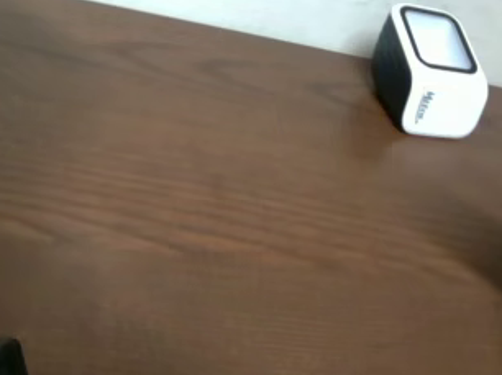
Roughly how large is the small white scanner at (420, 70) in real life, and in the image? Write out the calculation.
Physical span ≈ 11.7 cm
Edges: (372, 61), (486, 84)
Span in pixels = √((486 - 372)² + (84 - 61)²) = 116 px
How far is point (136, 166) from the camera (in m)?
0.37
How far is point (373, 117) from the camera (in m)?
0.52
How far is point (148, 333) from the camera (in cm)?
27.3
